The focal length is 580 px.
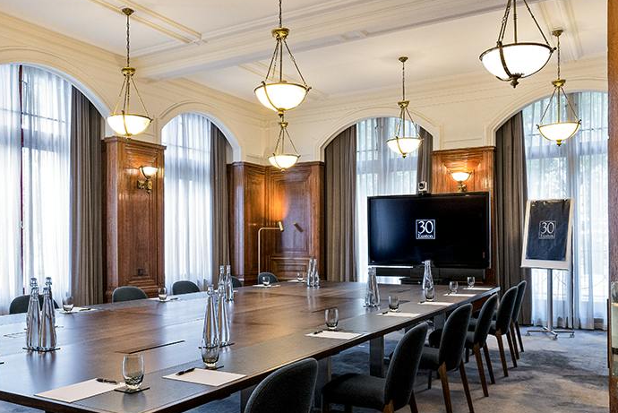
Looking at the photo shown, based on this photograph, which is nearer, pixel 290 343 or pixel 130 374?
pixel 130 374

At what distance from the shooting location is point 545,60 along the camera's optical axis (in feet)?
14.6

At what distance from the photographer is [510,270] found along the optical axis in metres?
9.05

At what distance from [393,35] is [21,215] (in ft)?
15.4

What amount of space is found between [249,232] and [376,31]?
460 cm

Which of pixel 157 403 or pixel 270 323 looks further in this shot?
pixel 270 323

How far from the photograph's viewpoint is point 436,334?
4.91 meters

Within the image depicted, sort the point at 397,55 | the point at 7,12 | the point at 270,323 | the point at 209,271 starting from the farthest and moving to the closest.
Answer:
the point at 209,271 > the point at 397,55 > the point at 7,12 > the point at 270,323

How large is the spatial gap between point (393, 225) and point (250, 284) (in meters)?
2.57

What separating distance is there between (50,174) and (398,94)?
17.4 ft

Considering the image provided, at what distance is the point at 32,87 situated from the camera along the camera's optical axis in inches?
263

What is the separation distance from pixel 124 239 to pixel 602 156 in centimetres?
661

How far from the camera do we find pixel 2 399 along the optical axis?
1.89 meters

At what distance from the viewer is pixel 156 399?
6.16 feet

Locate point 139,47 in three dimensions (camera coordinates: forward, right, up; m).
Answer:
(7.05, -2.05, 1.88)

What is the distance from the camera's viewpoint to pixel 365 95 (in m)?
9.61

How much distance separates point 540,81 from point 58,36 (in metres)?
6.20

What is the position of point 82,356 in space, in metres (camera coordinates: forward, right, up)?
(2.56, -1.03, -0.68)

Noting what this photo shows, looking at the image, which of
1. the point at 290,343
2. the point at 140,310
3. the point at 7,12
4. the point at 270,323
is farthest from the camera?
the point at 7,12

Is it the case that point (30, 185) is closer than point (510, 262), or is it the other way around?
point (30, 185)

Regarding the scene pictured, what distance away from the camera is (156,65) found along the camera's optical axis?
7.42 metres

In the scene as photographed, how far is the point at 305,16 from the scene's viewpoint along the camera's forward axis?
6175 mm

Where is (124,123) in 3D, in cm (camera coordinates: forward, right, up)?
(590, -189, 83)
